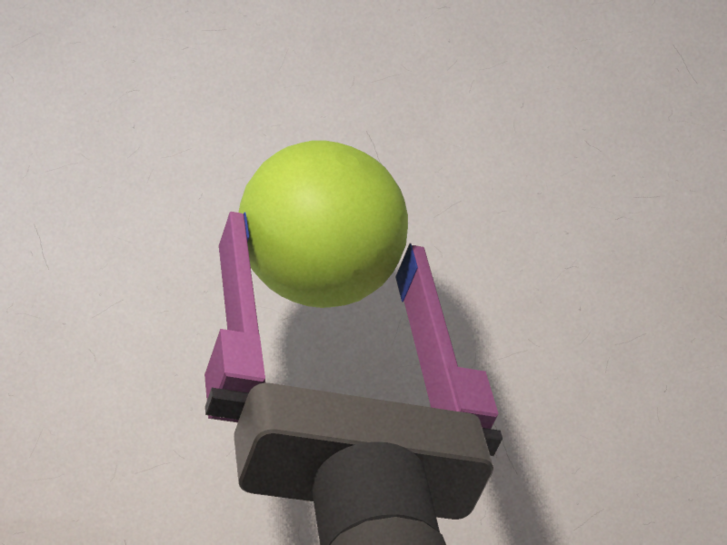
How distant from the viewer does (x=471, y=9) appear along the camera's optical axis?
937mm

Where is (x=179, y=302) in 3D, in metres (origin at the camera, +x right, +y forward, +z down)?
(-0.101, 0.828, 0.016)

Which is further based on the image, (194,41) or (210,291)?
(194,41)

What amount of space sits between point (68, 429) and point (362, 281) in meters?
0.197

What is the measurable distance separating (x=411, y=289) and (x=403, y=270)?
0.050 feet

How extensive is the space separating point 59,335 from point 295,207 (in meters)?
0.203

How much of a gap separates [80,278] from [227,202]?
0.308 ft

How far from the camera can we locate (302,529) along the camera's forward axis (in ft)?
2.498

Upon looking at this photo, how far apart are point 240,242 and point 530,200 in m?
0.246

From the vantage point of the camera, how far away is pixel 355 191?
2.241 ft

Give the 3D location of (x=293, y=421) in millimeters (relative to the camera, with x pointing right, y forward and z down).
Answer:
(-27, 576, 57)

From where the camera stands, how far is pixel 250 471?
0.580 m

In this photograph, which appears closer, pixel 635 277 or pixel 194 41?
pixel 635 277

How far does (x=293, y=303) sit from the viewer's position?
32.60 inches

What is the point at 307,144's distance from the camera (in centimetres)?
70.4

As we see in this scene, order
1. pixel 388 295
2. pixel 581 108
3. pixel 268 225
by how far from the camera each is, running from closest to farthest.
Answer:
pixel 268 225, pixel 388 295, pixel 581 108

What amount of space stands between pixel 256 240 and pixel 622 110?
0.988ft

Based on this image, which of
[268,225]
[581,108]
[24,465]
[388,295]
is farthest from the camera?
[581,108]

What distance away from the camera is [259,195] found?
0.690 meters

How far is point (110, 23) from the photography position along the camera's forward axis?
929 mm

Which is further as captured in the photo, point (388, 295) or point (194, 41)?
point (194, 41)

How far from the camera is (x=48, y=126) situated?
0.888m

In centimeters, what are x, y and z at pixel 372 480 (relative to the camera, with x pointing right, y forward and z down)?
(0.3, 55.9, 7.7)
